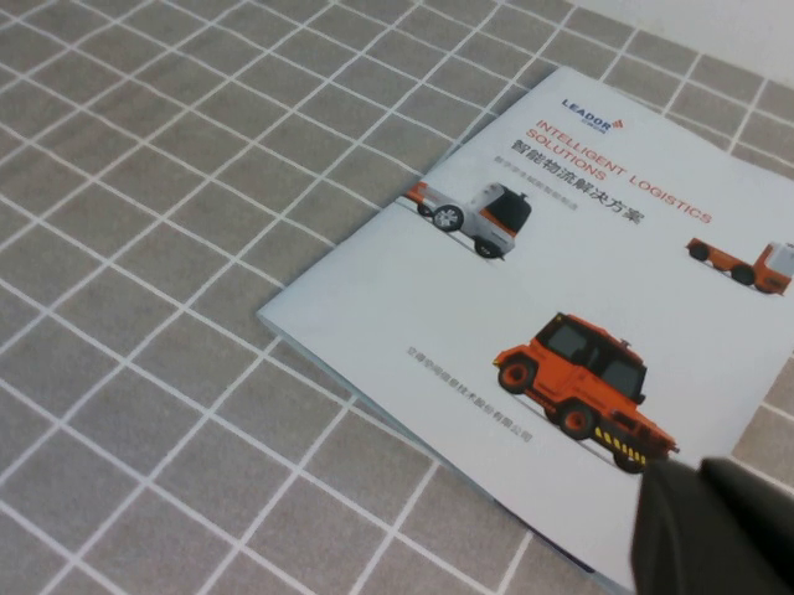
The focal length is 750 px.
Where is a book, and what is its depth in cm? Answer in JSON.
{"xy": [558, 296], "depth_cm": 40.3}
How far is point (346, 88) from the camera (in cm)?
49.0
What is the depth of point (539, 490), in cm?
33.5
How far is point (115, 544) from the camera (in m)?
0.304
